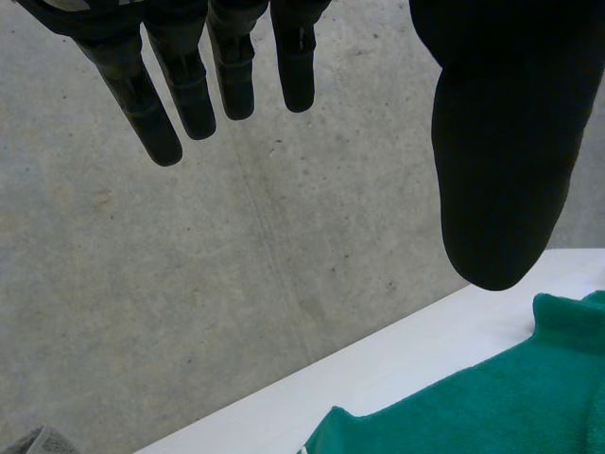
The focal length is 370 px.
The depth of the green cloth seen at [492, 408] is 40.9 cm.
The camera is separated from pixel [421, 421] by 42.7 cm.
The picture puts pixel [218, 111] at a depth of 67.9 cm.
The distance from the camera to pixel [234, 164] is 68.5 cm.
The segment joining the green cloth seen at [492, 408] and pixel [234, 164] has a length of 54.0 cm.
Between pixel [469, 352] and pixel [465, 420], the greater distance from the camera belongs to pixel [469, 352].
